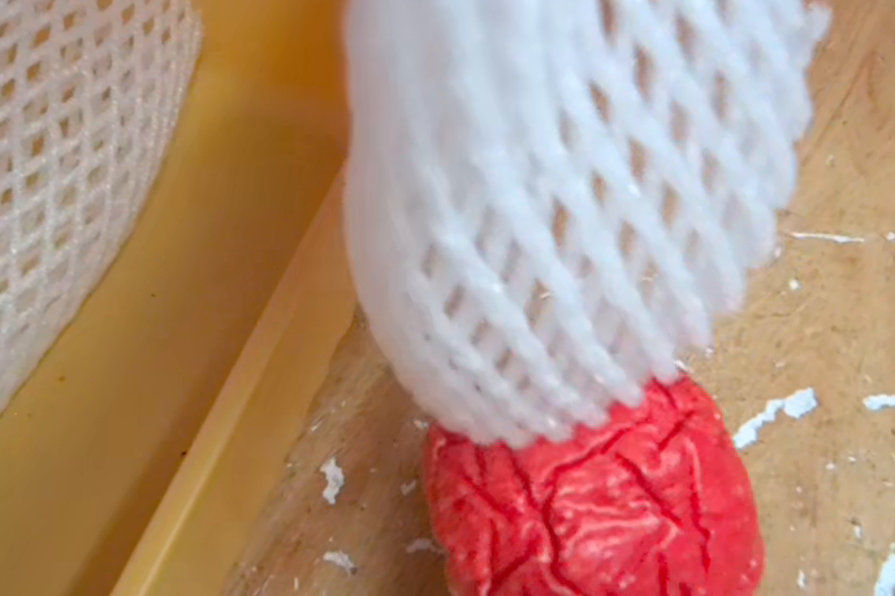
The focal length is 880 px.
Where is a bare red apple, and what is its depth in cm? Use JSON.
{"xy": [593, 541], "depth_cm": 14.7}
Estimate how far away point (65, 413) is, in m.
0.239
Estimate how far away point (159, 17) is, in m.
0.253
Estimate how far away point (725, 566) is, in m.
0.153
